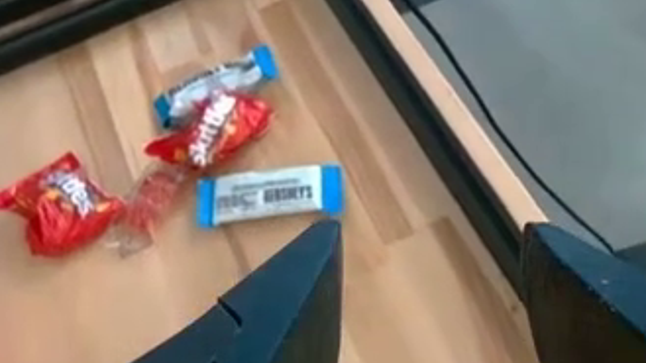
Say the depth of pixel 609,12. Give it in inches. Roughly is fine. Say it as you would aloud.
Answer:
Fifty-nine inches
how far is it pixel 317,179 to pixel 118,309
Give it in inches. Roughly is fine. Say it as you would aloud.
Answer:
Six inches
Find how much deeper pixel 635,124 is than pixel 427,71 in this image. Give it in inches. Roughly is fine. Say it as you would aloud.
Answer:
Thirty-five inches
